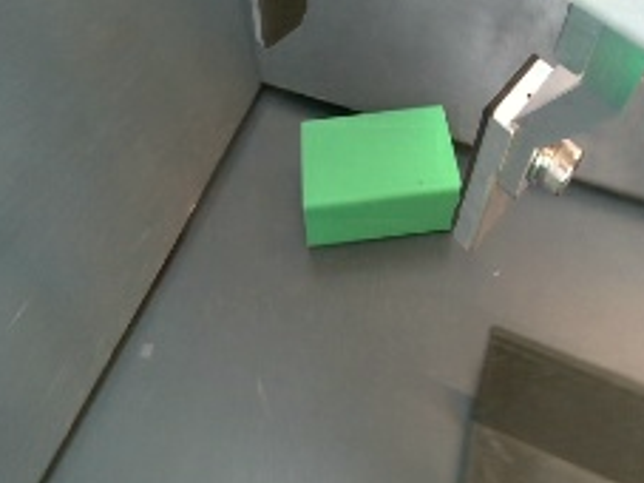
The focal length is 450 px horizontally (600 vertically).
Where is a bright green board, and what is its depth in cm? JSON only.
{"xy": [381, 174], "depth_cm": 28.6}
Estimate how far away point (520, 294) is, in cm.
28.1
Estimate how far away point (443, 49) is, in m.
0.329
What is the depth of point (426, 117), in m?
0.307
